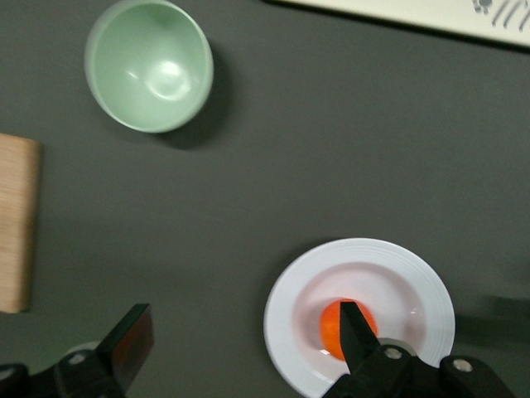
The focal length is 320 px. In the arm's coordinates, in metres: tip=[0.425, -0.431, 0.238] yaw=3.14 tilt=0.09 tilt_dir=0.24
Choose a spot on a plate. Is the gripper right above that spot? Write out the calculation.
Plate: at (414, 274)
Going straight down, the gripper lands at: (276, 230)
Offset right in the image: about 0.161 m
Offset up in the image: about -0.048 m
Image right, in the arm's axes = (cos(yaw), sin(yaw)) = (cos(3.14), sin(3.14)) = (-1.000, 0.002)
Image up, in the arm's axes = (-sin(yaw), cos(yaw)) = (-0.002, -1.000)
Move = offset right * image right + offset up * image up = 0.161 * (-1.000, 0.002) + (-0.048) * (-0.002, -1.000) = (-0.161, 0.048) m
Target = tip + move = (0.425, -0.431) + (-0.161, 0.048) = (0.264, -0.383) m
Distance to move = sqrt((-0.161)^2 + 0.048^2) = 0.168 m
Lined up (within 0.02 m)? 0.168 >= 0.02, so no
